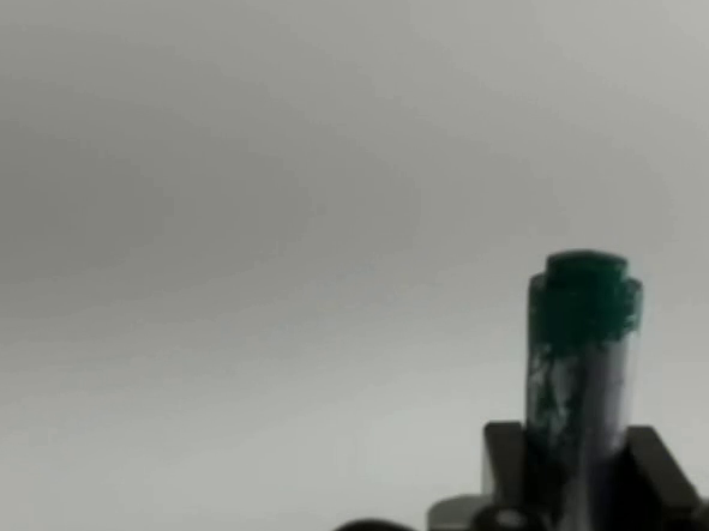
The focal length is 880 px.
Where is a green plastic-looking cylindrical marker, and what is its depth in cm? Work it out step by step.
Location: (586, 293)
Edges: (526, 425), (625, 428)
Size in pixels = √((625 - 526)² + (428 - 425)²) = 99 px
Real size ≈ 1.7 cm
Distance = focal length × real size / size in pixels = 880 × 1.7 / 99 = 15.1 cm
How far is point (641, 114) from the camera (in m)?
0.323
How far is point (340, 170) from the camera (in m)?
0.313
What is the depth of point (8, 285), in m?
0.298
